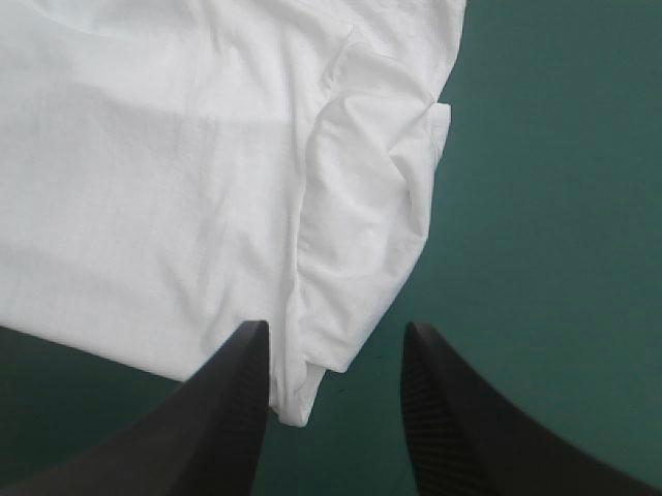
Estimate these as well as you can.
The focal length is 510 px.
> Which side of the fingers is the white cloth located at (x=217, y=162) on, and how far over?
left by 7.6 cm
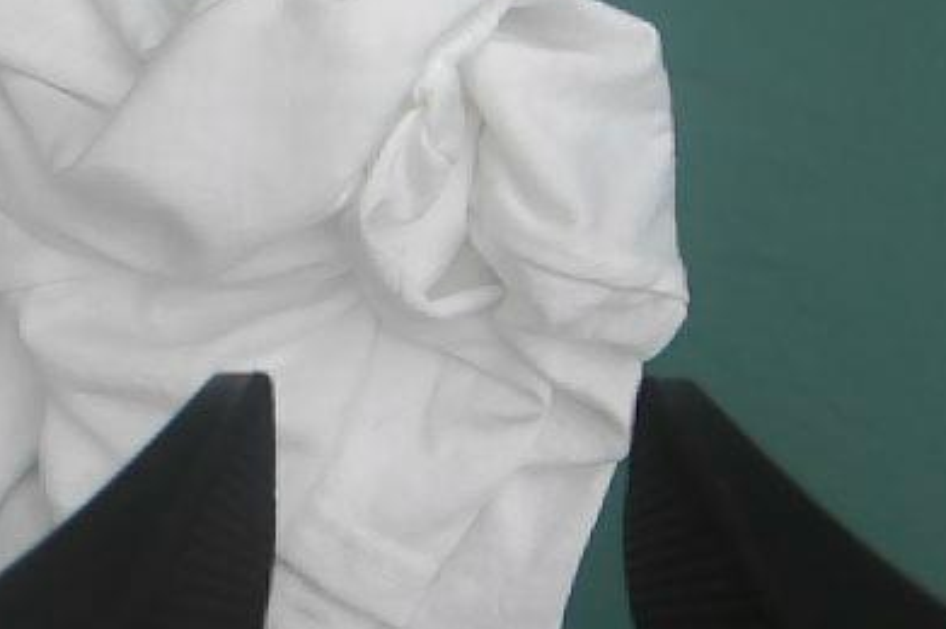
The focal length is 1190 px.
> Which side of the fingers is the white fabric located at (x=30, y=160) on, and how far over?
left by 10.8 cm
